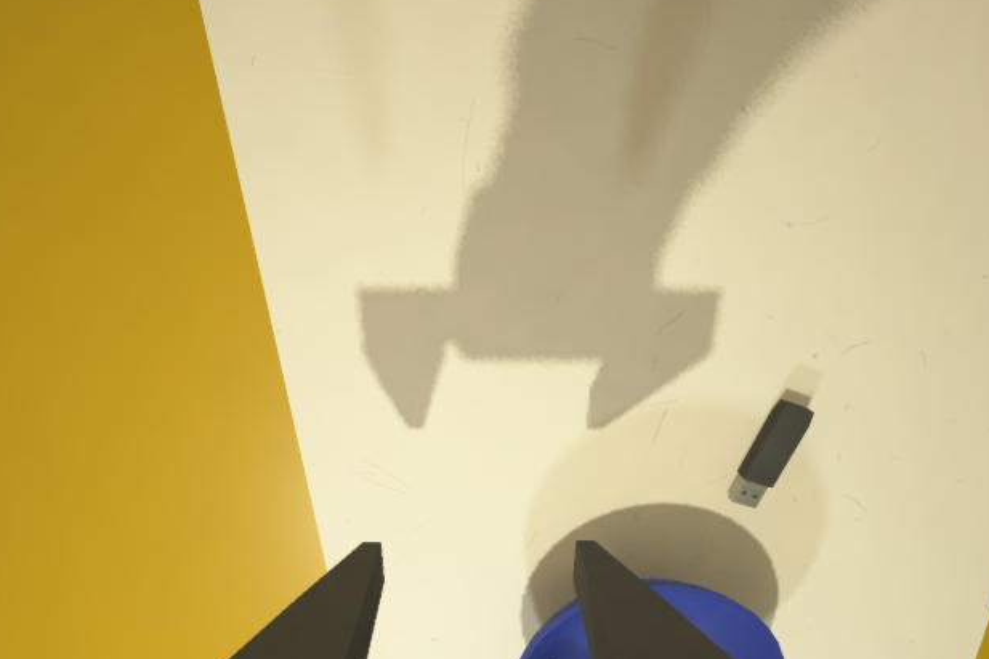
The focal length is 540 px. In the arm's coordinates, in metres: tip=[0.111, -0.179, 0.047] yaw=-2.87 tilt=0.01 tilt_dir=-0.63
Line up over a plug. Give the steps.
Plug: at (770, 452)
Going straight down, the gripper lands at: (479, 481)
Error right in the picture ≈ 0.122 m
Error up in the picture ≈ 0.018 m
Picture right, in the arm's axes = (cos(yaw), sin(yaw)) = (cos(-2.87), sin(-2.87)) = (-0.963, -0.268)
Picture up, in the arm's axes = (-sin(yaw), cos(yaw)) = (0.268, -0.963)
Move = error right * picture right + error up * picture up = 0.122 * (-0.963, -0.268) + 0.018 * (0.268, -0.963) = (-0.113, -0.050) m
Target = tip + move = (0.111, -0.179) + (-0.113, -0.050) = (-0.002, -0.229) m
Length of the move = sqrt((-0.113)^2 + (-0.050)^2) = 0.124 m
Lined up before moving (within 0.02 m)? 0.124 >= 0.02, so no
